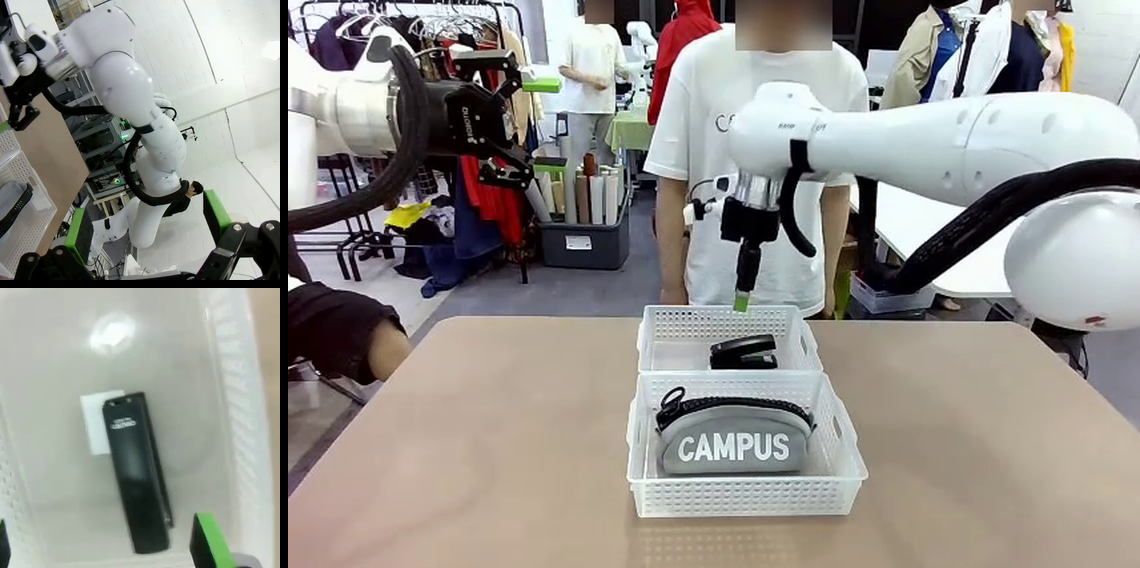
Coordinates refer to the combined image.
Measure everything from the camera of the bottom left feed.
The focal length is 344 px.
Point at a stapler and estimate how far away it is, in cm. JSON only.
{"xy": [137, 471], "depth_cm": 23.6}
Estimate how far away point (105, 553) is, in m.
0.306
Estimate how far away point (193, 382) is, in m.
0.257
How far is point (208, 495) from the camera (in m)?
0.275
